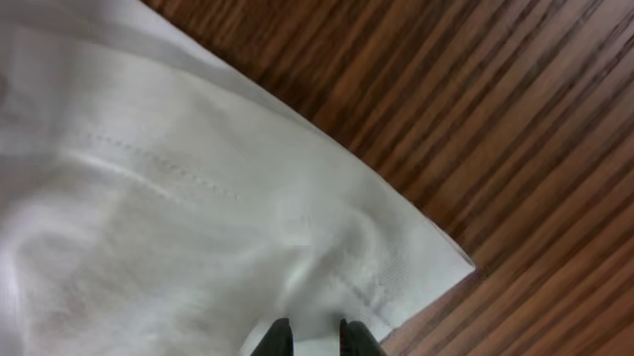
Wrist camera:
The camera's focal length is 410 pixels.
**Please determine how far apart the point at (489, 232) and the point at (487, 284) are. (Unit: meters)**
Roughly 0.016 m.

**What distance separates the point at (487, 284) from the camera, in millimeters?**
Looks like 104 mm.

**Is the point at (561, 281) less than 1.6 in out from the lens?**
Nope

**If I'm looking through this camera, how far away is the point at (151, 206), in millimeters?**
92 mm.

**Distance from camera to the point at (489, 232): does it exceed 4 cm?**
Yep

